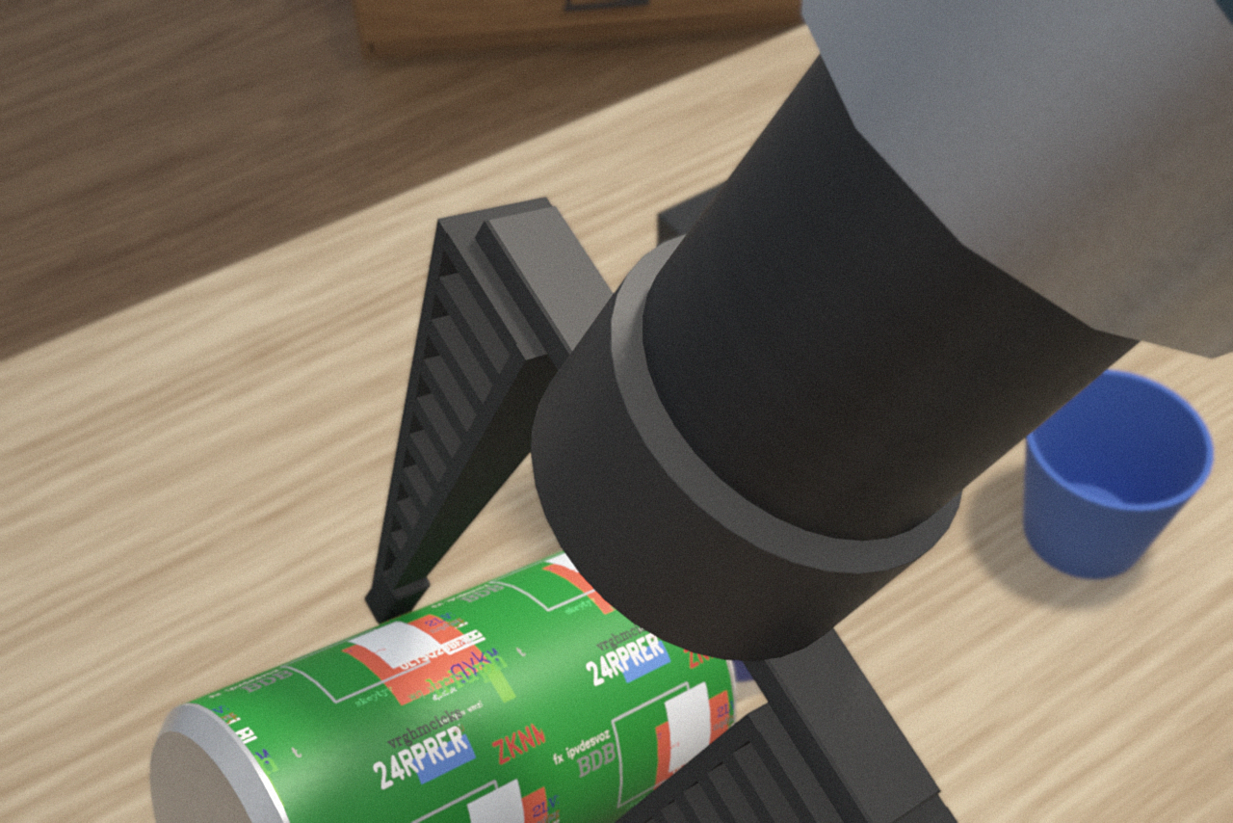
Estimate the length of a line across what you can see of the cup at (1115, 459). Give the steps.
Real size ≈ 10.4 cm
Endpoints: (1035, 553), (1173, 392)
Size in pixels = √((1173 - 1035)² + (553 - 392)²) = 212 px
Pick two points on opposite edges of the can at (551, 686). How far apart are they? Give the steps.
Real size ≈ 11.6 cm
Endpoints: (225, 686), (735, 686)
Size in pixels = 735 - 225 = 510 px
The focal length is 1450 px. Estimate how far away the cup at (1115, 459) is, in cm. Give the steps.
Depth = focal length · real size / size in pixels = 1450 · 10.4 / 212 = 71.1 cm
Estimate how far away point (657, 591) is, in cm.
21.8
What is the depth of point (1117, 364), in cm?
82.5
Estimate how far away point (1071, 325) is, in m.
0.17
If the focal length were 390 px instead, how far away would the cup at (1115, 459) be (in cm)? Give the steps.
Depth = focal length · real size / size in pixels = 390 · 10.4 / 212 = 19.1 cm
